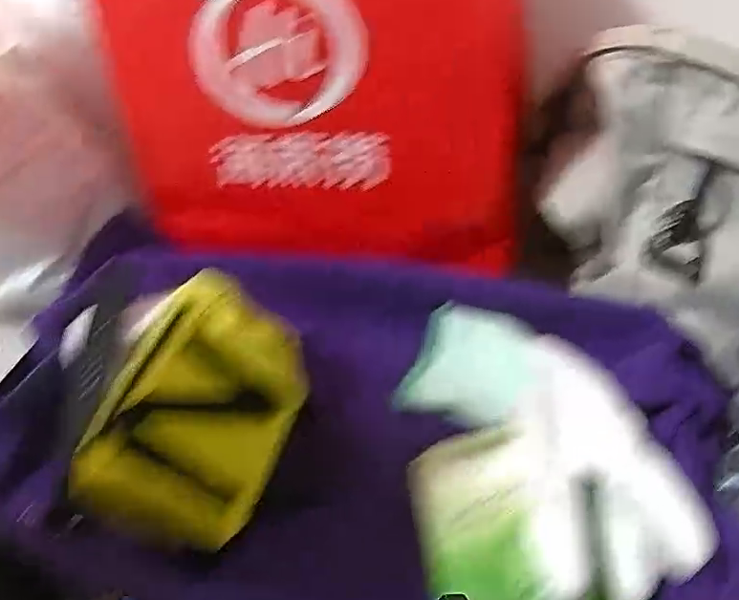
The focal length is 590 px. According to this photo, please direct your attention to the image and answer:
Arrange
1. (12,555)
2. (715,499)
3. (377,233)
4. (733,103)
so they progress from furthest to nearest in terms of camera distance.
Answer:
(377,233) > (733,103) > (715,499) > (12,555)

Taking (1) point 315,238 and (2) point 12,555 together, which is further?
(1) point 315,238

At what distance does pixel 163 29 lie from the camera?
0.289 metres

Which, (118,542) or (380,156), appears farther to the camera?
(380,156)

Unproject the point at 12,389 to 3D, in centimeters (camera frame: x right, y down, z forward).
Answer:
(-18.8, 3.9, 27.1)

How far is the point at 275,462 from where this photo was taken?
0.246 metres

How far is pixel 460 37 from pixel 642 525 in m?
0.217

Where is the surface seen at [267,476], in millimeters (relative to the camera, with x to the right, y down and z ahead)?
(-43, 74, 238)

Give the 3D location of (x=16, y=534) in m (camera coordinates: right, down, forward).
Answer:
(-0.128, 0.080, 0.174)

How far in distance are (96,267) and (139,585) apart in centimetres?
24.2

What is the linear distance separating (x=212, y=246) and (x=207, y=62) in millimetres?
124

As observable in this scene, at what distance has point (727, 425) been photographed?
0.222 meters

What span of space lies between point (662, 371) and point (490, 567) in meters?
0.119

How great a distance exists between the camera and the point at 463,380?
0.275 meters

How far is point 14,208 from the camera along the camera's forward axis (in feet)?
1.058

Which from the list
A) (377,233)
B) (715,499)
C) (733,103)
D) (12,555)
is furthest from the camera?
(377,233)

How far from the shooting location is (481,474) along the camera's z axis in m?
0.206

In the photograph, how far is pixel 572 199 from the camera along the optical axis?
30.8cm

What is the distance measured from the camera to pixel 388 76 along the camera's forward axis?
277mm

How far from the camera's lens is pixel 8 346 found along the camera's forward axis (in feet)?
1.148

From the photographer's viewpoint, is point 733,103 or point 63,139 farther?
point 63,139

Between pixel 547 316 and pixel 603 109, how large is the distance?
0.114 meters

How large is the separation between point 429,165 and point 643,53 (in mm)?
128
